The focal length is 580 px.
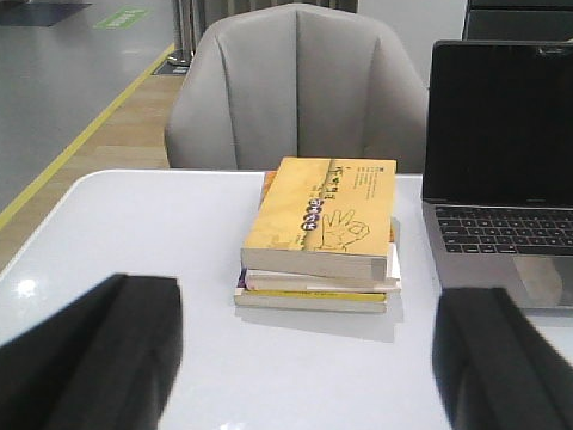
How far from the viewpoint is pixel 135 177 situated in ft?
2.789

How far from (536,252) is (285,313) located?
0.298 meters

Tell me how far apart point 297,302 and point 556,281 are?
276 mm

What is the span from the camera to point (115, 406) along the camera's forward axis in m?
0.083

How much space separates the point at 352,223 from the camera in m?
0.608

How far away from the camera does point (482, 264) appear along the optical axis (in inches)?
25.29

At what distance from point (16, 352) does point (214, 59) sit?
1.014 meters

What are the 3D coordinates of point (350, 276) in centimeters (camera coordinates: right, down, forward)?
(6.3, 6.0, 57.6)

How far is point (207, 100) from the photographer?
1.030 m

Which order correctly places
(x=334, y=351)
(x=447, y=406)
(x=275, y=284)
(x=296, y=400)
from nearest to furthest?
(x=447, y=406), (x=296, y=400), (x=334, y=351), (x=275, y=284)

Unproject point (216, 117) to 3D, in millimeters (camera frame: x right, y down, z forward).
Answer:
(-124, -174, 1045)

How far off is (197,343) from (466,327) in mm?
493

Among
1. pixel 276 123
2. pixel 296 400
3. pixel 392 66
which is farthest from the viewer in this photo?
pixel 276 123

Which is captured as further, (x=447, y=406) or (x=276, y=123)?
(x=276, y=123)

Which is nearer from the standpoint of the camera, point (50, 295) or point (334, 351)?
point (334, 351)

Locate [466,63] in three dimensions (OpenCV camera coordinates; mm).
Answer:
(217, -183, 692)

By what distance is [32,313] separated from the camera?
599 mm

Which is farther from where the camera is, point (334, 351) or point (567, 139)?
point (567, 139)

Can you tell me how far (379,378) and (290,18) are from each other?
2.494 ft

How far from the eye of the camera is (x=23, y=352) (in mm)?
84

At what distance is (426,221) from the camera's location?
719 mm

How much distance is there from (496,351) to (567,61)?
700 millimetres

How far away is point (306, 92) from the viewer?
3.589ft
